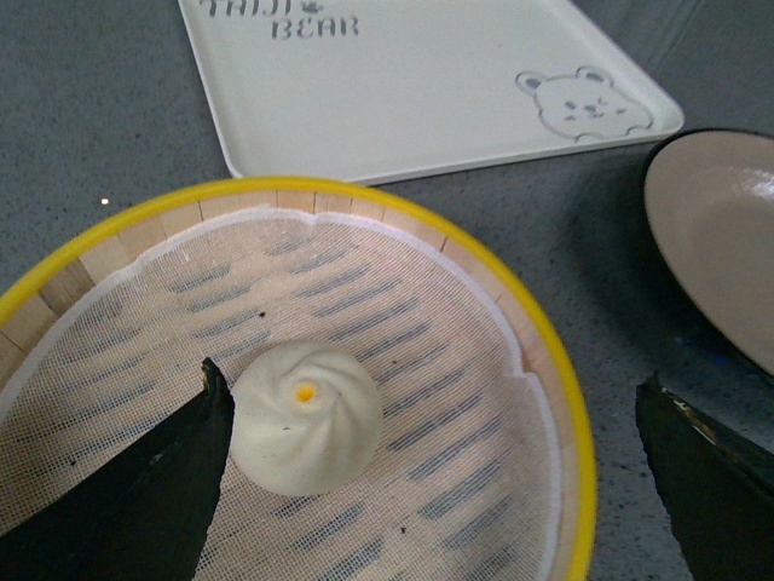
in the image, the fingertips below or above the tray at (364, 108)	below
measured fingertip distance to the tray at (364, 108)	0.311 m
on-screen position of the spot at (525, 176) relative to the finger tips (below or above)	above
